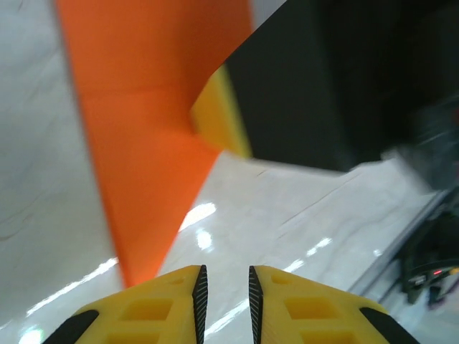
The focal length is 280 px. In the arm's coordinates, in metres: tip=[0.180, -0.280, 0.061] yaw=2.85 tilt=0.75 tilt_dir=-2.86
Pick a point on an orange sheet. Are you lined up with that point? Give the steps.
Orange sheet: at (144, 56)
Going straight down, the gripper lands at: (163, 243)
Gap right in the picture: about -0.008 m
Gap up in the picture: about 0.082 m
Picture right, in the arm's axes = (cos(yaw), sin(yaw)) = (cos(2.85), sin(2.85)) = (-0.958, 0.287)
Picture up, in the arm's axes = (-sin(yaw), cos(yaw)) = (-0.287, -0.958)
Move = gap right * picture right + gap up * picture up = -0.008 * (-0.958, 0.287) + 0.082 * (-0.287, -0.958) = (-0.016, -0.081) m
Goal = tip + move = (0.180, -0.280) + (-0.016, -0.081) = (0.164, -0.361) m
Distance to move = sqrt((-0.016)^2 + (-0.081)^2) = 0.083 m
Lined up (within 0.02 m)? 0.083 >= 0.02, so no
